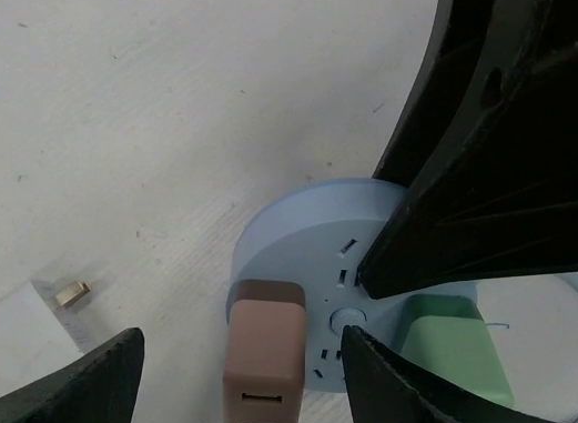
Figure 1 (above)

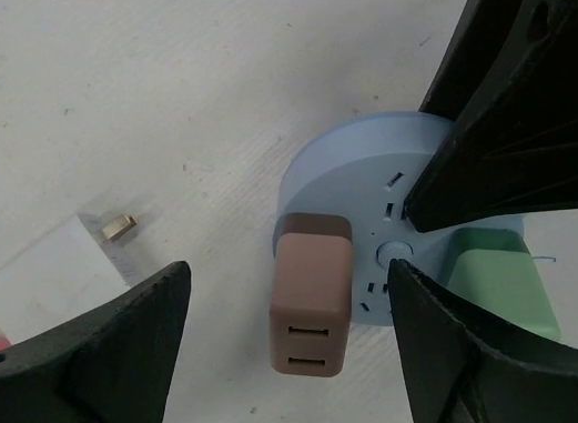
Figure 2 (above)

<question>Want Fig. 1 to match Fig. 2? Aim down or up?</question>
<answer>down</answer>
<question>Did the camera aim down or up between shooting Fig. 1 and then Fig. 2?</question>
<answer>down</answer>
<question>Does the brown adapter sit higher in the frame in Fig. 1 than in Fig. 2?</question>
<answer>no</answer>
